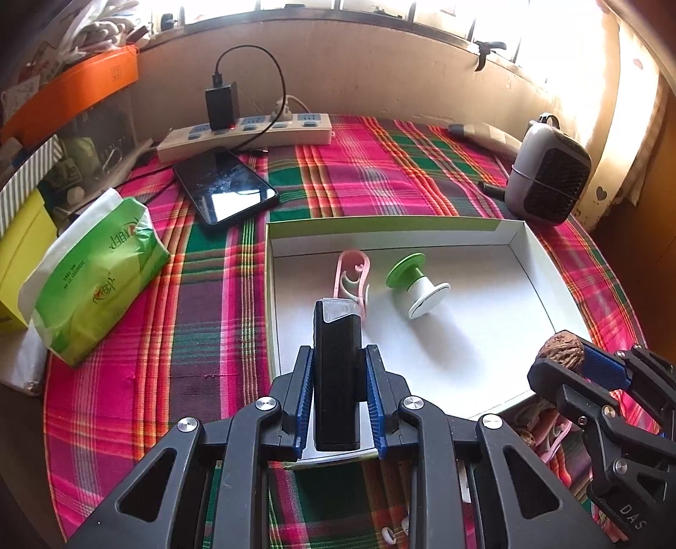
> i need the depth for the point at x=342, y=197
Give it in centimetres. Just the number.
24
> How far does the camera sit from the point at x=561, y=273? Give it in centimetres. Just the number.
23
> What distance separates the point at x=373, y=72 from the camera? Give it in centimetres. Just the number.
36
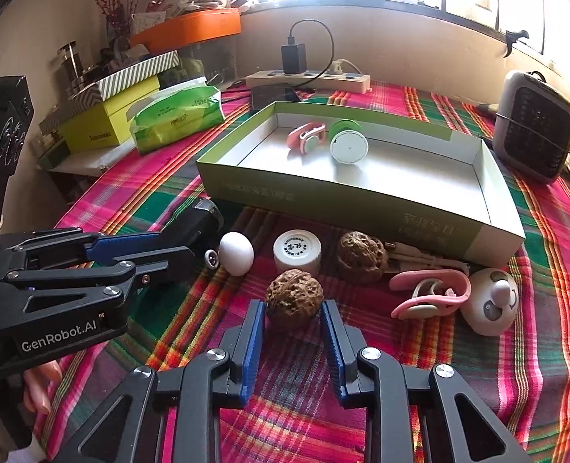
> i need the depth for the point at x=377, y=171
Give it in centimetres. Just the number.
21
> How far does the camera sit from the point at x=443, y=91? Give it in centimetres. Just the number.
43
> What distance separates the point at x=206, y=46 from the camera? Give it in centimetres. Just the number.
44
